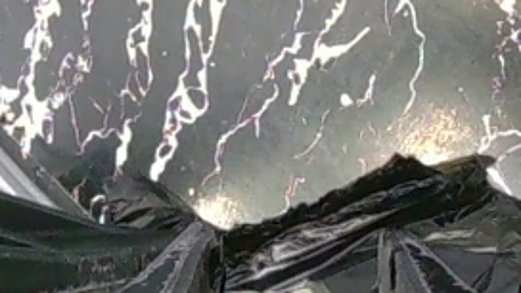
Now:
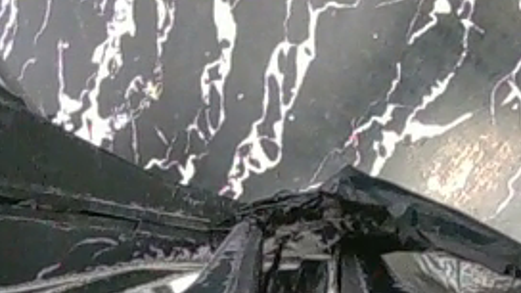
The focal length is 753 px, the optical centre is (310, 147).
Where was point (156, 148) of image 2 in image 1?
[93, 119]
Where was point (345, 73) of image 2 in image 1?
[255, 12]
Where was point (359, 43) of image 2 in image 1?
out of view
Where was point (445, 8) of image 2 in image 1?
out of view
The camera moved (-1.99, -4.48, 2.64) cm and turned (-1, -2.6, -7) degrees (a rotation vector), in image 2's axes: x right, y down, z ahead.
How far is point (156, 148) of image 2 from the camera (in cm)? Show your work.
Same point in image 1: (93, 119)
Lens distortion: small
Corrected for the turn = (93, 119) rotated by (1, 2.6, 7) degrees = (135, 82)
Disparity in y = 82 − 148 = -66 px
Pixels from centre = 82 − 147 = -65 px
Depth = (focal length × move down − pixels from centre × move ahead) ÷ disparity = (753 × (-4.48) − (-65) × 2.64) ÷ (-66) = (-3373.44 − (-171.6)) ÷ (-66) = -3201.84 ÷ (-66) = 48.5 cm
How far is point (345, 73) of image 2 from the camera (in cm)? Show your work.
Same point in image 1: (255, 12)
Lens distortion: small
Corrected for the turn = (255, 12) rotated by (1, 2.6, 7) degrees = (307, -5)
Disparity in y = -5 − 73 = -78 px
Pixels from centre = -5 − 147 = -152 px
Depth = (focal length × move down − pixels from centre × move ahead) ÷ disparity = (753 × (-4.48) − (-152) × 2.64) ÷ (-78) = (-3373.44 − (-401.28)) ÷ (-78) = -2972.16 ÷ (-78) = 38.1 cm
